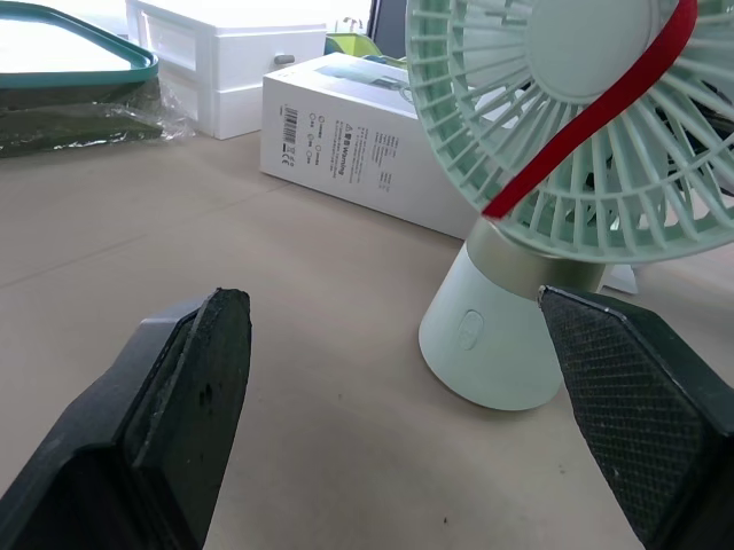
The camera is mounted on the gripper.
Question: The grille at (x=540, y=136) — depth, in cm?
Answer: That's 16.3 centimetres.

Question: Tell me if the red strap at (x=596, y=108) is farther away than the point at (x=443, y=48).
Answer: No.

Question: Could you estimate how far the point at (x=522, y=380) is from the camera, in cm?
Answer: Around 21.4 centimetres.

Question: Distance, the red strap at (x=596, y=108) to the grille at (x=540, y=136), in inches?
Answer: I'd say 1.0 inches.

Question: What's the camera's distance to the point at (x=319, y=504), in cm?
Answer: About 17.0 centimetres from the camera.

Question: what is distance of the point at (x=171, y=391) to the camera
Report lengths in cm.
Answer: Around 6.1 centimetres.

